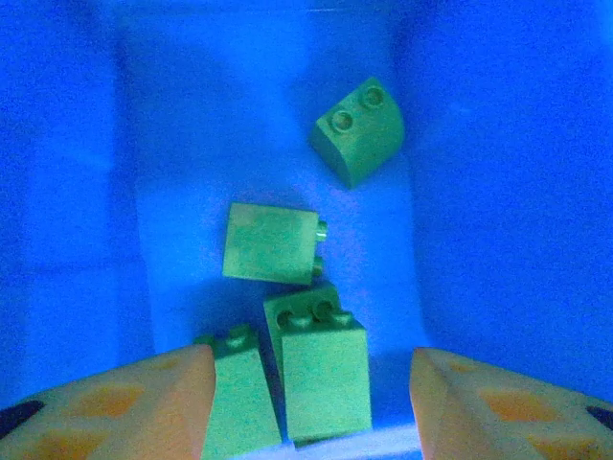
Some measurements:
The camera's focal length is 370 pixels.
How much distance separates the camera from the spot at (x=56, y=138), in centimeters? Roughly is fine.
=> 11 cm.
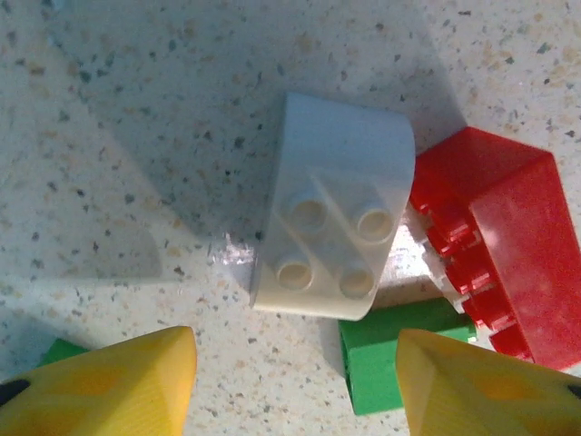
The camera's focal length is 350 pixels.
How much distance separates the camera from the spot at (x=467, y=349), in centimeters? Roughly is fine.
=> 8 cm.
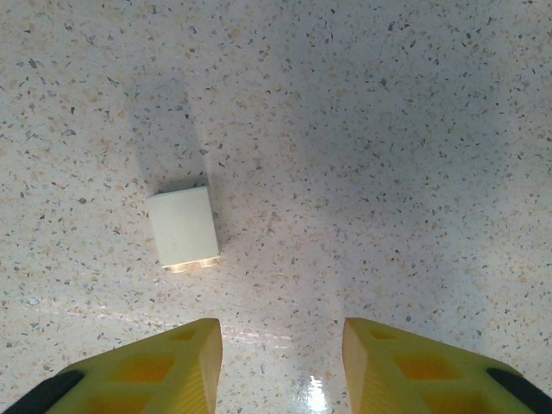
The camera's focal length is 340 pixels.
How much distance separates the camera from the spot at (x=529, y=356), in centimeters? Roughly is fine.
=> 22 cm.
